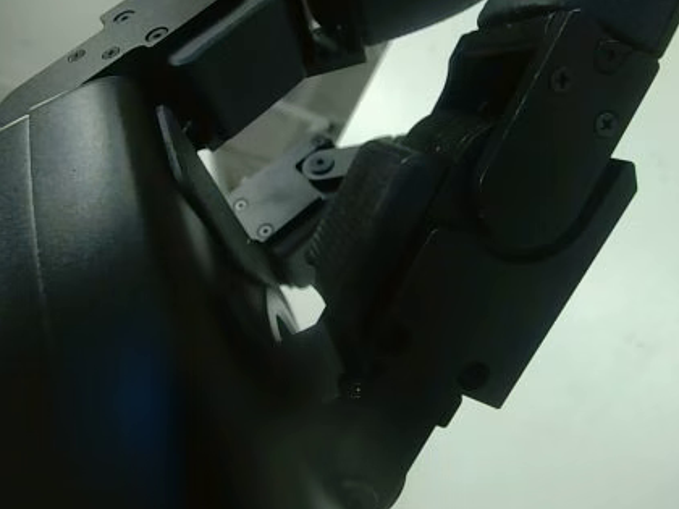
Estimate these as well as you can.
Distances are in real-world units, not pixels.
distance point (586, 401) to point (674, 257) = 7.3 centimeters
point (411, 508) to point (658, 233) straight line = 19.6 centimeters
camera depth of point (10, 8) = 242.4 centimeters
point (80, 7) ↔ point (10, 8) distance = 38.1 centimeters
point (674, 257) distance from lens = 21.2 centimeters
camera-nearest of point (645, 372) and point (411, 508) = point (645, 372)
point (586, 401) depth = 22.7 centimeters
